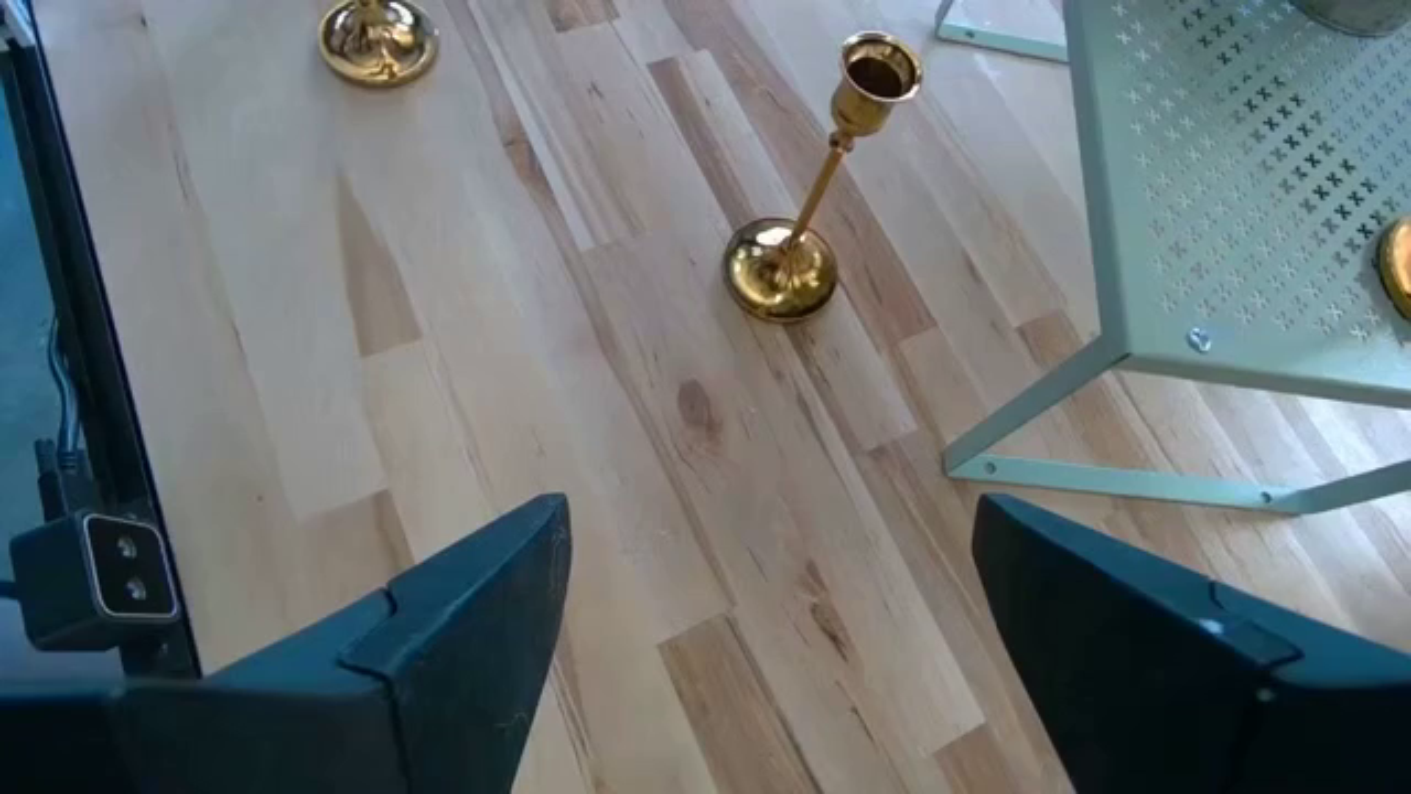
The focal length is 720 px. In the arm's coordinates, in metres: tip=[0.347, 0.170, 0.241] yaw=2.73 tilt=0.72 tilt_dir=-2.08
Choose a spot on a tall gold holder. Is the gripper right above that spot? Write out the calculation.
Tall gold holder: pixel (781, 263)
Spot straight below the gripper: (695, 619)
Error right in the picture: about 0.044 m
Error up in the picture: about 0.189 m
Picture right, in the arm's axes = (cos(yaw), sin(yaw)) = (cos(2.73), sin(2.73)) = (-0.916, 0.400)
Picture up, in the arm's axes = (-sin(yaw), cos(yaw)) = (-0.400, -0.916)
Move = error right * picture right + error up * picture up = 0.044 * (-0.916, 0.400) + 0.189 * (-0.400, -0.916) = (-0.116, -0.156) m
Goal = tip + move = (0.347, 0.170) + (-0.116, -0.156) = (0.231, 0.014) m
Distance to move = sqrt((-0.116)^2 + (-0.156)^2) = 0.194 m
Lined up (within 0.02 m)? 0.194 >= 0.02, so no
